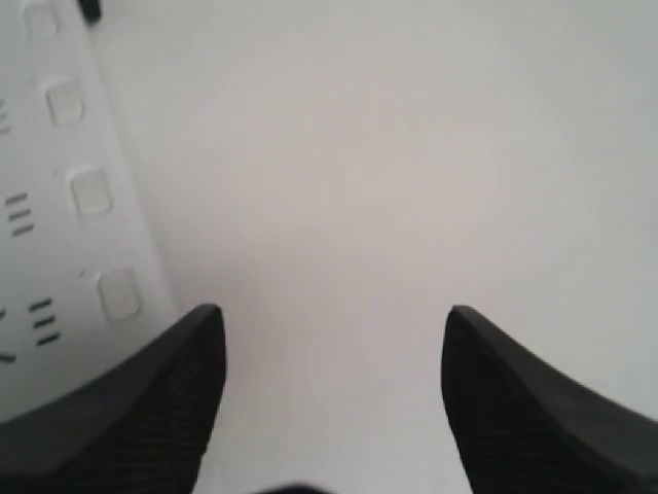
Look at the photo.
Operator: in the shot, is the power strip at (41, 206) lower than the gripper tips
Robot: no
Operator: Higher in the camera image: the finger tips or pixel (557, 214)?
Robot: pixel (557, 214)
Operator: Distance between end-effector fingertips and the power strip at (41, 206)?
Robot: 13.7 centimetres
